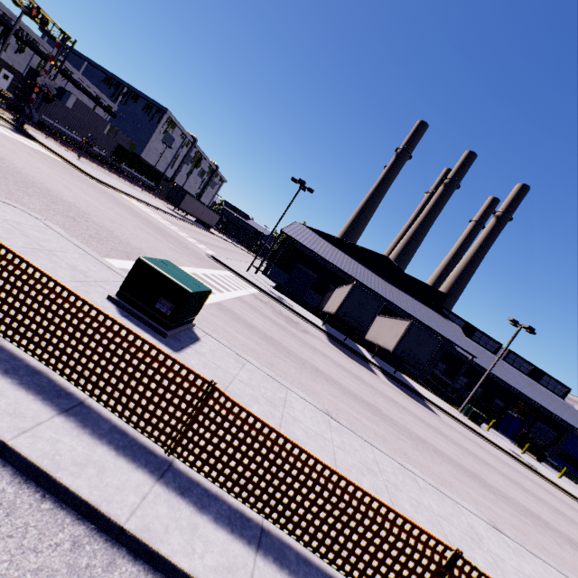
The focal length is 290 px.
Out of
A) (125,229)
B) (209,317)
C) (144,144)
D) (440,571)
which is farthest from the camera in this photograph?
(144,144)

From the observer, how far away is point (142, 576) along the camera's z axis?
2.35 meters

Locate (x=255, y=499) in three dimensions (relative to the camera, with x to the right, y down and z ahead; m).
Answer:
(-0.39, 2.42, 3.32)

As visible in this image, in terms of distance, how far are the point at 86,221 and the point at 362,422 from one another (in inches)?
498

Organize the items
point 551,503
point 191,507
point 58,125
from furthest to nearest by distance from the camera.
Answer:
1. point 58,125
2. point 551,503
3. point 191,507

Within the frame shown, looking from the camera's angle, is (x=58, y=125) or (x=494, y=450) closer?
(x=494, y=450)

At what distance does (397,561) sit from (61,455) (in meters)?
3.66

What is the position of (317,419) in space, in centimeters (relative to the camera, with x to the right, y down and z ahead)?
(67, 306, 677)

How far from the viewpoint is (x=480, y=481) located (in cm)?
1125

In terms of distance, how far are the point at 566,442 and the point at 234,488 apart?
58200 millimetres

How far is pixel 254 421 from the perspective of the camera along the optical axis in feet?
10.9

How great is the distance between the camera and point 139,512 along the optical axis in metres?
2.63

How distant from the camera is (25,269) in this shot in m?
3.42

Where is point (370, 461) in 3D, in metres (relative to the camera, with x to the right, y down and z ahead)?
(1.83, 3.84, 6.45)

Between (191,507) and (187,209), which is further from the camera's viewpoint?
(187,209)

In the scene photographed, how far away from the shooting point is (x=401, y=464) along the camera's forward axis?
727 centimetres

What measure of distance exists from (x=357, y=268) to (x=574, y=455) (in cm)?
4008

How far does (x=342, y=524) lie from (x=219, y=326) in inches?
278

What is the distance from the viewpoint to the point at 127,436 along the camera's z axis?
3287 mm

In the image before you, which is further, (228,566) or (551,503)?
(551,503)

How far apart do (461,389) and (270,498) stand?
156 feet

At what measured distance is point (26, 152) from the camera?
17.4 meters

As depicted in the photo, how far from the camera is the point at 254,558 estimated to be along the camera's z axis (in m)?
2.88
